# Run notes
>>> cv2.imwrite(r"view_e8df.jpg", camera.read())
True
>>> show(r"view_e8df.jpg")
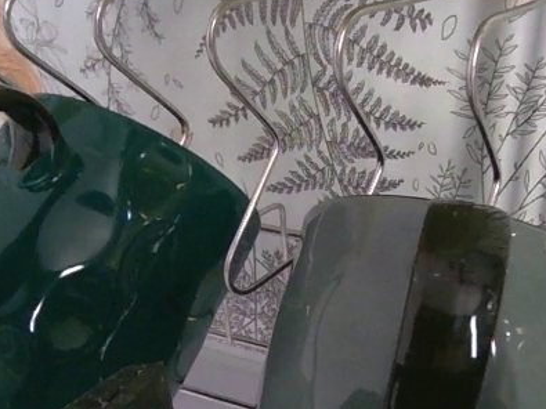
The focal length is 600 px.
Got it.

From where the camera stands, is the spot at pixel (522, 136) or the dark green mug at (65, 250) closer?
The dark green mug at (65, 250).

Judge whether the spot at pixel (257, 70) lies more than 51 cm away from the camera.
Nope.

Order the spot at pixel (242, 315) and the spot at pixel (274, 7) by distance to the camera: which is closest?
The spot at pixel (274, 7).

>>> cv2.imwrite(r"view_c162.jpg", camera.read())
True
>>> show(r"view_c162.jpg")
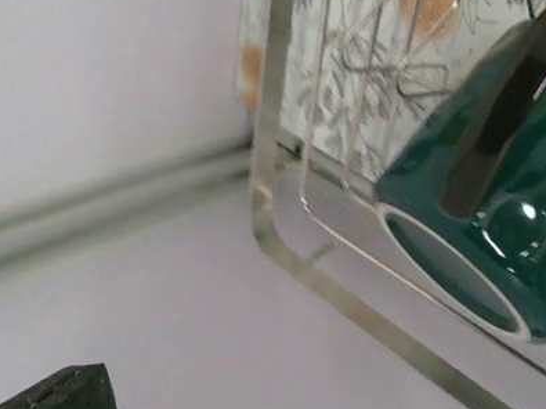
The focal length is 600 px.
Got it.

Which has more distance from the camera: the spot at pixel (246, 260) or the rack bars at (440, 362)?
The spot at pixel (246, 260).

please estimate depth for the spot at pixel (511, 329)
Around 19.8 cm.

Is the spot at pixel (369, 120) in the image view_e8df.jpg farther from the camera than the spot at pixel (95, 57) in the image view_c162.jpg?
Nope.

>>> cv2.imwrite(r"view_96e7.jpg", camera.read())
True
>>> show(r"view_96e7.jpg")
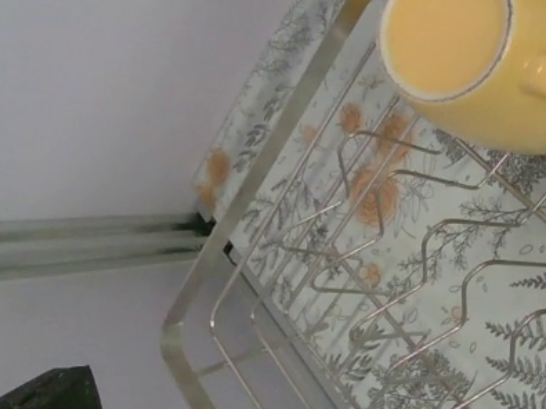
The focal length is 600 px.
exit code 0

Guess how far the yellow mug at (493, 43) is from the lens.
Around 19.3 cm.

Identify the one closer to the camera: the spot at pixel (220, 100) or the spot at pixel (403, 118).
The spot at pixel (403, 118).

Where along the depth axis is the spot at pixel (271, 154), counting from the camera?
Around 30.9 cm.

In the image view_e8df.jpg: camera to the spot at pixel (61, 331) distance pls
Around 16.1 cm.

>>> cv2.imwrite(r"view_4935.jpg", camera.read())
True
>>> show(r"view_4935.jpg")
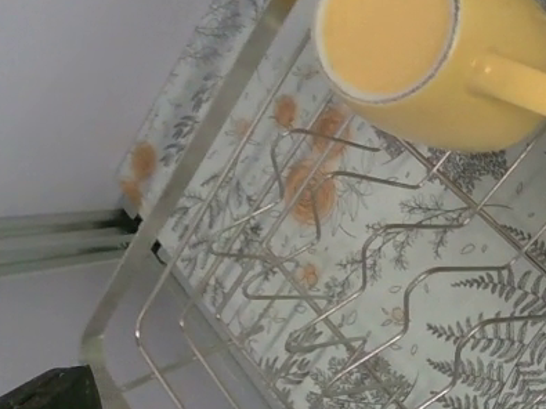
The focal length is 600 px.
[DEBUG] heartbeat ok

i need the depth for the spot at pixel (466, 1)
Around 17.9 cm.

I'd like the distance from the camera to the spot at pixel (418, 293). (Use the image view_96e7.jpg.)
Around 36.7 cm.

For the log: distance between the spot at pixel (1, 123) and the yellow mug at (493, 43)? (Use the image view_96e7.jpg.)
Around 31.2 cm.

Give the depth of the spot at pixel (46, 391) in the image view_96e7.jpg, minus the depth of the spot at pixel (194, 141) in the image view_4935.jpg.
-19.2 cm.

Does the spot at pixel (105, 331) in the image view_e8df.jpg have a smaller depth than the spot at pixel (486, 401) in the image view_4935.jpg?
Yep.

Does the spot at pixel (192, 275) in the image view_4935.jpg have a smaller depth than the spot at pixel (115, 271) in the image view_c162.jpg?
Nope.

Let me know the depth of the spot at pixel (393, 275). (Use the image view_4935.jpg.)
Around 34.2 cm.

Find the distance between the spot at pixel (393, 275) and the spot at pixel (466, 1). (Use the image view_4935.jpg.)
Around 19.4 cm.

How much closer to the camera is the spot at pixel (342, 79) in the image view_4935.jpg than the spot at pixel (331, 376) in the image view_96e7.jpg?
21.6 cm.

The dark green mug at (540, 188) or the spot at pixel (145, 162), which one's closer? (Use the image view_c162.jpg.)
The dark green mug at (540, 188).

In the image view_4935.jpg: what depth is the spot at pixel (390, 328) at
Around 34.5 cm.

